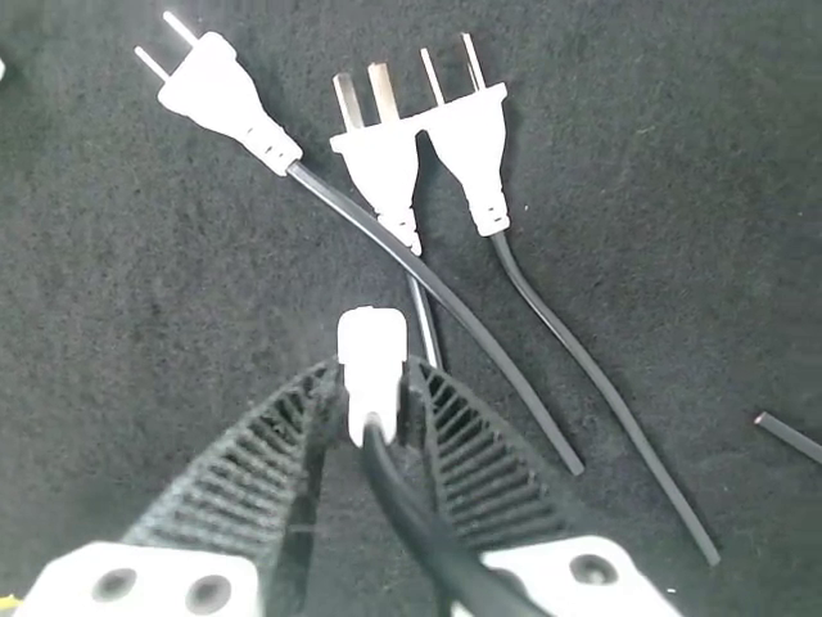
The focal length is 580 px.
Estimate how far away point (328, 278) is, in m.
0.18
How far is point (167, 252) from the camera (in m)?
0.18
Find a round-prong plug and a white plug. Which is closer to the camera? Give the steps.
Round-prong plug: pixel (218, 89), depth ≈ 15.8 cm
White plug: pixel (371, 365), depth ≈ 12.5 cm
Compare the depths: 12.5 < 15.8
Closer to the camera: white plug
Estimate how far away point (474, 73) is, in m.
0.16
